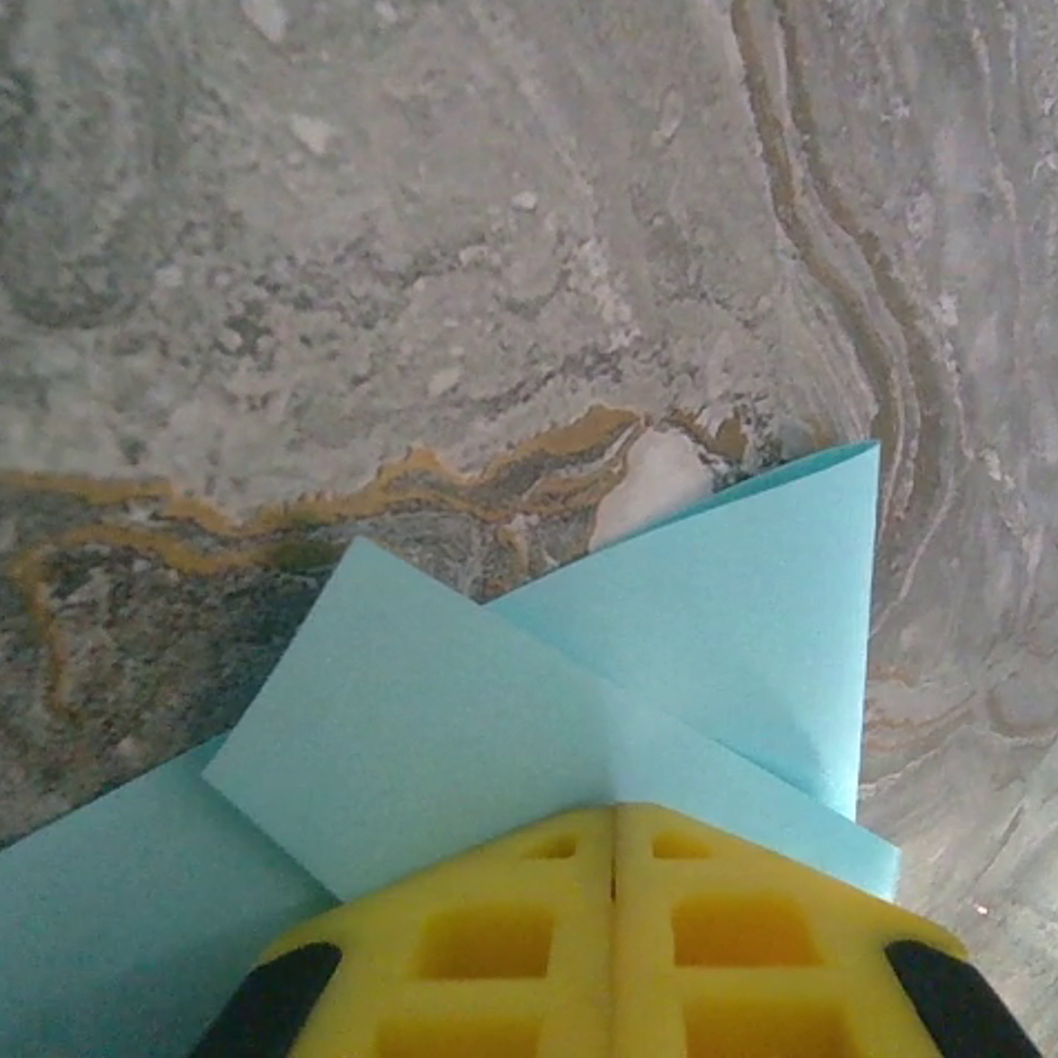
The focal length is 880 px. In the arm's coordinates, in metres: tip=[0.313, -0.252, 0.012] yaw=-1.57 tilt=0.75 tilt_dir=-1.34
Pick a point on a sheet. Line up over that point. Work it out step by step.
Sheet: pixel (539, 703)
Spot straight below the gripper: (597, 848)
Gap right in the image ≈ -0.011 m
Gap up in the image ≈ 0.023 m
Image right, in the arm's axes = (cos(yaw), sin(yaw)) = (cos(-1.57), sin(-1.57)) = (0.001, -1.000)
Image up, in the arm's axes = (-sin(yaw), cos(yaw)) = (1.000, 0.001)
Move = gap right * image right + gap up * image up = -0.011 * (0.001, -1.000) + 0.023 * (1.000, 0.001) = (0.023, 0.011) m
Target = tip + move = (0.313, -0.252) + (0.023, 0.011) = (0.336, -0.241) m
Distance to move = sqrt(0.023^2 + 0.011^2) = 0.025 m
Lined up already (within 0.02 m)? 0.025 >= 0.02, so no
